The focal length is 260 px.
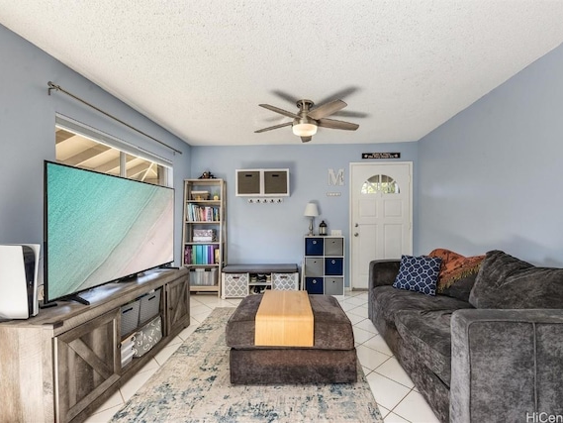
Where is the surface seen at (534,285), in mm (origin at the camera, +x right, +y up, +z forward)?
(1523, -445, 1471)

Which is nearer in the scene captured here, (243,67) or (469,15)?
(469,15)

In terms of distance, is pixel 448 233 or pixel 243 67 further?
pixel 448 233

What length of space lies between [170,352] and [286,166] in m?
2.99

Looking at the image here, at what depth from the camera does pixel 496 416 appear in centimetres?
115

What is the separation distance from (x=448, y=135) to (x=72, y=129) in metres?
3.96

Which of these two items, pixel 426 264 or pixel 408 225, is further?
pixel 408 225

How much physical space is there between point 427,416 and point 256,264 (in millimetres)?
3000

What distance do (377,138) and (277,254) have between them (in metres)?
2.45

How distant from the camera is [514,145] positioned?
2.14 m

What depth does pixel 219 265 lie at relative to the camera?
4.00 meters

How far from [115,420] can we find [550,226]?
3.18m

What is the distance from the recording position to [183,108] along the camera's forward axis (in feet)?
9.24

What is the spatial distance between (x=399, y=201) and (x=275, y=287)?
2.44 meters

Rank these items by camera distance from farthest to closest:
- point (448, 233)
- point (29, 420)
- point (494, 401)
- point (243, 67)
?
point (448, 233) > point (243, 67) > point (29, 420) > point (494, 401)

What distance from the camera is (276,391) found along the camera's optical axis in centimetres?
176

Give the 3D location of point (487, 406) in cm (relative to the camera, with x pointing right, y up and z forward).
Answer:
(96, -91, 115)

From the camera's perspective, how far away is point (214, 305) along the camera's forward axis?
3.59m

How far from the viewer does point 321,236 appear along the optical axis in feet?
13.2

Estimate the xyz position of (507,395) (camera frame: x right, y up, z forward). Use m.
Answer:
(1.05, -0.86, 1.14)

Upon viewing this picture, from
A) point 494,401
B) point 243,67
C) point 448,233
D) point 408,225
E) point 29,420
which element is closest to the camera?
point 494,401

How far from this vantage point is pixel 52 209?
61.7 inches

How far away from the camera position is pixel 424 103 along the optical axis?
267 centimetres
